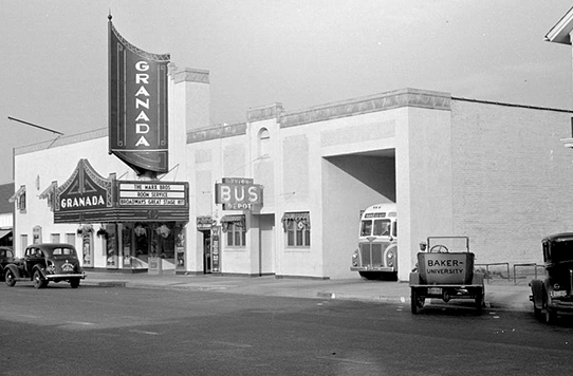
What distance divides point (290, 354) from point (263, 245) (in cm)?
2513

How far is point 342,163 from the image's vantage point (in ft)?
110

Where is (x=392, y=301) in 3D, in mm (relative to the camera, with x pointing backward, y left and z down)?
(-23530, -3065, 3279)

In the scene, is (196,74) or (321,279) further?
(196,74)

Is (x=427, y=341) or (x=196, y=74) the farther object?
(x=196, y=74)

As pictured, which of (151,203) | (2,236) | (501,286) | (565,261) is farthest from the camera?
(2,236)

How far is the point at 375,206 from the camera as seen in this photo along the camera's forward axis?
31.9 m

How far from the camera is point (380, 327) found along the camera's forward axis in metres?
16.4

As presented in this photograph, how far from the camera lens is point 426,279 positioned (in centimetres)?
1943

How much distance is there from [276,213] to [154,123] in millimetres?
9911

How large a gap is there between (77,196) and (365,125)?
59.7 feet

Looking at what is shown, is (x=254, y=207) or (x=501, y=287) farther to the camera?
(x=254, y=207)

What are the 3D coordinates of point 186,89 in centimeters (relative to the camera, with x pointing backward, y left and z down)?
(-4155, 508, -502)

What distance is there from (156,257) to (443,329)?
29764mm

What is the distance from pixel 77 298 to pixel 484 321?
1416 centimetres

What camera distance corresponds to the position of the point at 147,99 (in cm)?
4175

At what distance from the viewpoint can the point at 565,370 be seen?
10650 millimetres

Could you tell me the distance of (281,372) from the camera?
1078 centimetres

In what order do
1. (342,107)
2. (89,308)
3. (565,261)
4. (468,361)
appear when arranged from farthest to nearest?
1. (342,107)
2. (89,308)
3. (565,261)
4. (468,361)

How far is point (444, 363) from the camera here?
37.2 feet

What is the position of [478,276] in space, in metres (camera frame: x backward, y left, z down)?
(-19.72, -4.64, 2.13)

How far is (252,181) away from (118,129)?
28.3 feet

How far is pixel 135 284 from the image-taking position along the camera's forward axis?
35.2 metres
